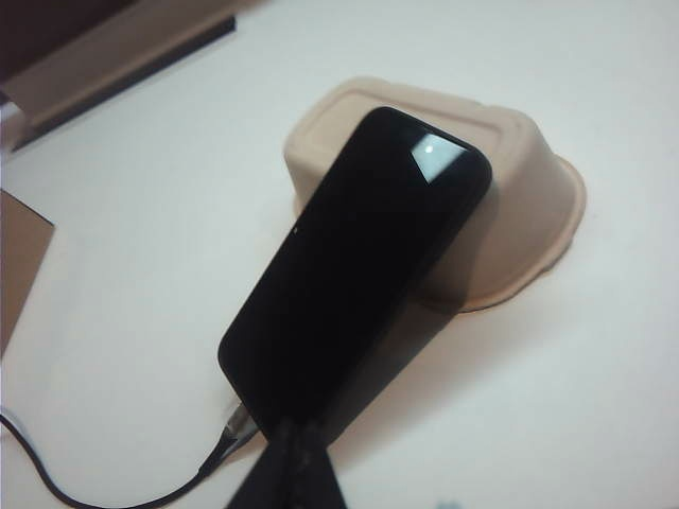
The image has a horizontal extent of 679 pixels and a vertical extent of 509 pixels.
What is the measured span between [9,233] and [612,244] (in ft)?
1.570

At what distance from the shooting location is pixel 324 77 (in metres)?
0.436

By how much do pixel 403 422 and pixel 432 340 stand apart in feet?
0.139

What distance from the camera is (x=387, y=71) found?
399 millimetres

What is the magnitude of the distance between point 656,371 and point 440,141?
128 mm

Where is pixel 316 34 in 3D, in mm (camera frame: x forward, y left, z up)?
(492, 29, 222)

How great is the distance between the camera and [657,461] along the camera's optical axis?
0.574ft

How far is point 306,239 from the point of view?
24.3 centimetres

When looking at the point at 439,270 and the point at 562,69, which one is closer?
the point at 439,270

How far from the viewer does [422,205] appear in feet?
0.690

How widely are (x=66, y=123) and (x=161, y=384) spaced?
0.504 meters

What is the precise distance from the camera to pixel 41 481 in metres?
0.295

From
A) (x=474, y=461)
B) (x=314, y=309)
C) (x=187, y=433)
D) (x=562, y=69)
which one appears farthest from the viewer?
(x=562, y=69)

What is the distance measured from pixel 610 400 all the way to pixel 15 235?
1.585 ft

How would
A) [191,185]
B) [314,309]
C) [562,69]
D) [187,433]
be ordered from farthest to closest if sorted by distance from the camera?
[191,185], [562,69], [187,433], [314,309]

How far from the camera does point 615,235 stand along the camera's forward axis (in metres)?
0.233

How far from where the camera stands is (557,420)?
19.7 cm

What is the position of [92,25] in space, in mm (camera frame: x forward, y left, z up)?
(678, 354, 318)

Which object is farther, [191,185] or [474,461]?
[191,185]

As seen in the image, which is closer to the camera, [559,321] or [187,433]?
[559,321]

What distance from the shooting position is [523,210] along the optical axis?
0.224 m

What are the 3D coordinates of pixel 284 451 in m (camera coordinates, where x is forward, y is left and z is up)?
(0.083, 0.010, -0.034)

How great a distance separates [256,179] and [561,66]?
0.233 m
